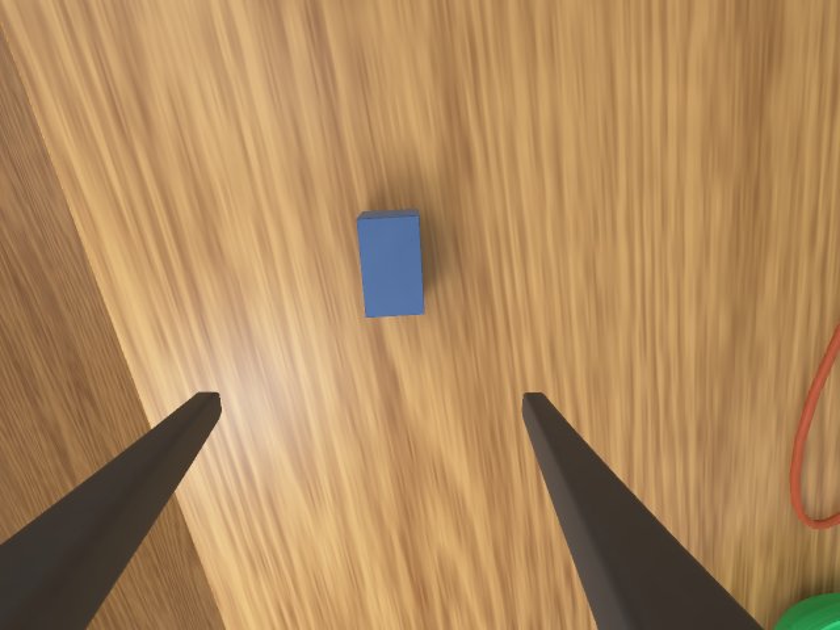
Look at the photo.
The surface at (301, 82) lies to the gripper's left.
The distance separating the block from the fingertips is 12.0 centimetres.
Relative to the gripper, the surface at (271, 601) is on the left.
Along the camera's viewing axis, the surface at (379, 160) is 24.9 centimetres out.
